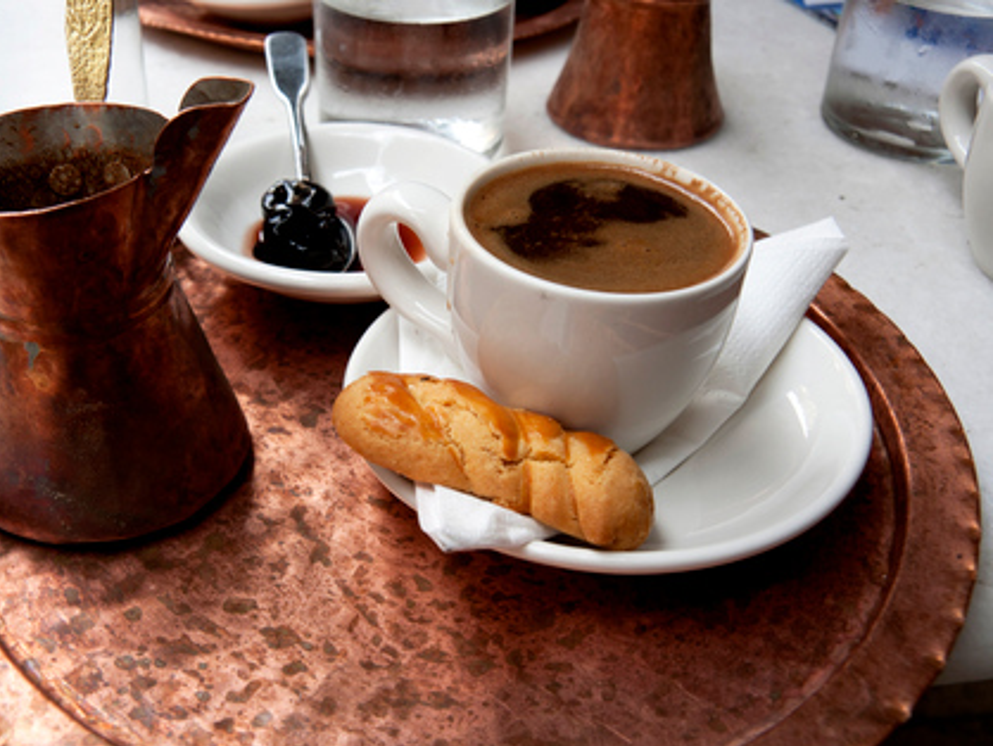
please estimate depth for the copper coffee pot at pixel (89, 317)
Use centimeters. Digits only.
35.6
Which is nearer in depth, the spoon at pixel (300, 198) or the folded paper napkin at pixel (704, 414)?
folded paper napkin
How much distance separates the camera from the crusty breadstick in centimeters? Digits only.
36.9
